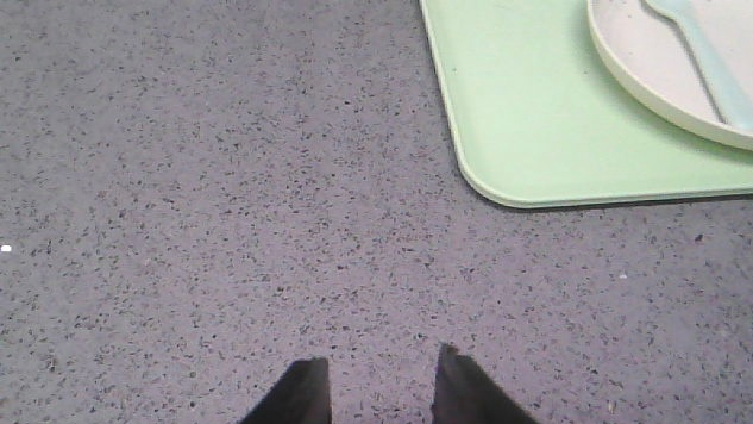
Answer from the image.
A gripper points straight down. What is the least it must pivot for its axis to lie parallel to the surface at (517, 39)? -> 89 deg
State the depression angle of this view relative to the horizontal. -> 53 deg
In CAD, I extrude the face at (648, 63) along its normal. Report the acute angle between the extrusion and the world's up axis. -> 2 deg
